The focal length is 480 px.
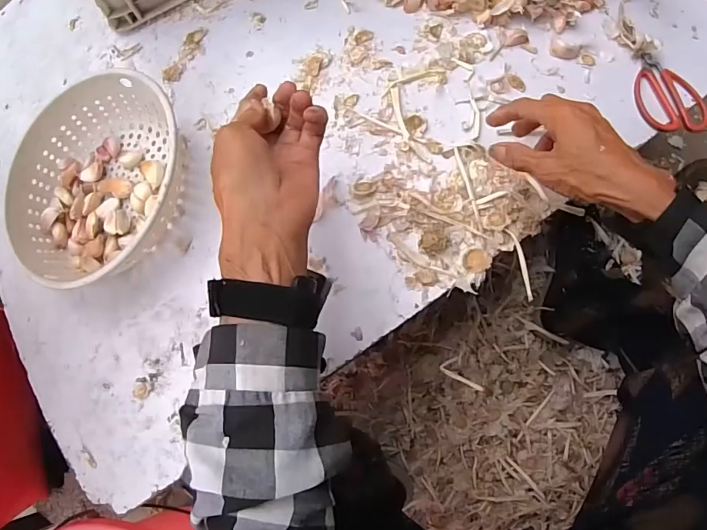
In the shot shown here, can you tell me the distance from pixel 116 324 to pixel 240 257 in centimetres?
23.5

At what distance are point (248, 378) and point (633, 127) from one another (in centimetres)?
43.7

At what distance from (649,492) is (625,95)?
40.3cm

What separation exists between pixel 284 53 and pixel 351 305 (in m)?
0.27

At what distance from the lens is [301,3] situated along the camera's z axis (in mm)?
472

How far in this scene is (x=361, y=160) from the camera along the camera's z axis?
17.00 inches

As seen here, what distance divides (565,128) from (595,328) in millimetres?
299

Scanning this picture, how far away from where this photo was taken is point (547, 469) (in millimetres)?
609

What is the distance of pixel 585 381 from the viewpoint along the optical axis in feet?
2.05

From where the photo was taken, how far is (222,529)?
220mm

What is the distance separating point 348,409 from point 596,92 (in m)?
0.54

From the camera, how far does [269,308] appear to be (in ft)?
0.84

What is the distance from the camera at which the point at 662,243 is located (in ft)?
0.85

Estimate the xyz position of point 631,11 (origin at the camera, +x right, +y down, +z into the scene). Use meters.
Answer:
(0.334, -0.321, 0.453)

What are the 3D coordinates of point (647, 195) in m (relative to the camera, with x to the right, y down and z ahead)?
(0.189, -0.046, 0.262)

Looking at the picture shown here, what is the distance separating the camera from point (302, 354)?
260mm

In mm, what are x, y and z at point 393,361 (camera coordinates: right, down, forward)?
(55, 137, 666)

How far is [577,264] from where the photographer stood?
626 mm
